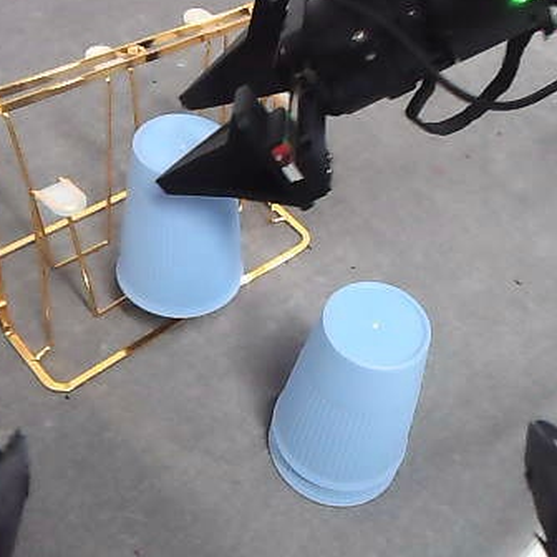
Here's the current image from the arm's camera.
Operator: Fingertips to the pale blue ribbed plastic cup, what's the distance, in cm? Digits only.
Robot: 31.4
